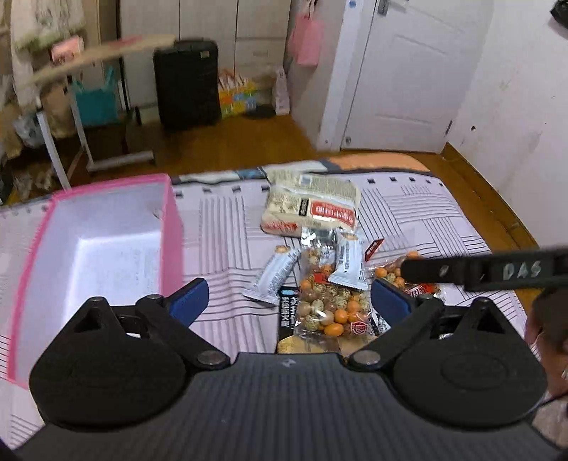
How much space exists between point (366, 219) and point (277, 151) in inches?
37.71

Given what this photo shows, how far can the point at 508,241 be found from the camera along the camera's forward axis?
1076mm

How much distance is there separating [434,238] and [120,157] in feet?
4.244

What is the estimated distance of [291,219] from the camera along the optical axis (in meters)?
0.374

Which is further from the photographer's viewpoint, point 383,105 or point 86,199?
point 383,105

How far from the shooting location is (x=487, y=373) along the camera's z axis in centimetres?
4.1

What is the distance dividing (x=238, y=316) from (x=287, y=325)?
6.2 cm

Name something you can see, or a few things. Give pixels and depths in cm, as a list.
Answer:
- folding table [88, 60]: 50.8 cm
- white door [408, 71]: 108.8 cm
- pink box [106, 241]: 35.0 cm
- black suitcase [186, 83]: 118.3 cm
- large beige packet [312, 207]: 38.2 cm

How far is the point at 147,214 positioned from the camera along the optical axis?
34.8 cm

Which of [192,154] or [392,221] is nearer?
[392,221]

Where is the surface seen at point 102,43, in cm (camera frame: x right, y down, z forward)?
(-105.3, -100.7, 98.0)

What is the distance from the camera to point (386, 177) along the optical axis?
0.518 metres

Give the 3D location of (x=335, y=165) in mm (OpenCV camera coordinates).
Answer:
(103, -115, 552)

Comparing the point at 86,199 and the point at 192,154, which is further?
the point at 192,154

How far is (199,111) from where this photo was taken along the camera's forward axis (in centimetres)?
133.6

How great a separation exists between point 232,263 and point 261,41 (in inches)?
59.28

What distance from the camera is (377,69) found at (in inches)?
41.99

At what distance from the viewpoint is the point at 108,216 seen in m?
0.327
